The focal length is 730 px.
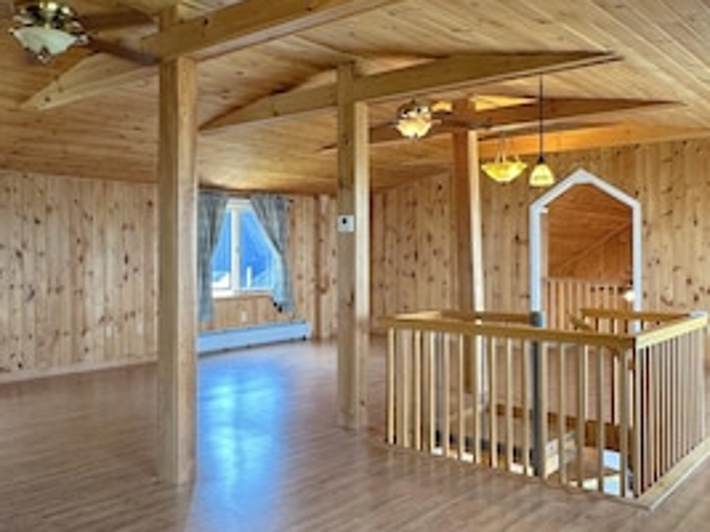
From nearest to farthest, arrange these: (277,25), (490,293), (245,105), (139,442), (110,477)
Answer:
1. (277,25)
2. (110,477)
3. (139,442)
4. (245,105)
5. (490,293)

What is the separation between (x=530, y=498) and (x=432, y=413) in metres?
1.04

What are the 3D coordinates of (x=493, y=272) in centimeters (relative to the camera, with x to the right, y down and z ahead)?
(177, 7, 974)

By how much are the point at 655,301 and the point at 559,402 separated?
472 centimetres

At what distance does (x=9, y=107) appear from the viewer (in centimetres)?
560

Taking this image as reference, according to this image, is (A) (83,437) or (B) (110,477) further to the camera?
(A) (83,437)

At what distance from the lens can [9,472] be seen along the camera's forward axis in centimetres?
435

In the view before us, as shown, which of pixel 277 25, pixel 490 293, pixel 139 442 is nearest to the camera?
pixel 277 25

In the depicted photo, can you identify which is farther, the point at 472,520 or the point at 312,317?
the point at 312,317

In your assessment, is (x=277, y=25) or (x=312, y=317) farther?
(x=312, y=317)

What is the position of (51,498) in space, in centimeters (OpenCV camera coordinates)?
(-164, 125, 390)

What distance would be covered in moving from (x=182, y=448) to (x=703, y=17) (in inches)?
131

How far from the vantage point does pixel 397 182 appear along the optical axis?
10616 millimetres

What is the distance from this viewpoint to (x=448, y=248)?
1031cm

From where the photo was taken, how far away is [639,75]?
187 inches

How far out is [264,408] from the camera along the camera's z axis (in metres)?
6.15

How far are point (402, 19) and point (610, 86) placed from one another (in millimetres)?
2067

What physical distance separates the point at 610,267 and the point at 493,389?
663 cm

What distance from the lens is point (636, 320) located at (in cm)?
571

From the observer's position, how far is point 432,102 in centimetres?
685

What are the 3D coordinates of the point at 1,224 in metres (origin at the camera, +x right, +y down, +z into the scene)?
(-3.66, -0.43, 7.35)

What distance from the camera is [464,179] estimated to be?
677cm

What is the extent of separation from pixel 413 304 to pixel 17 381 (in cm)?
545
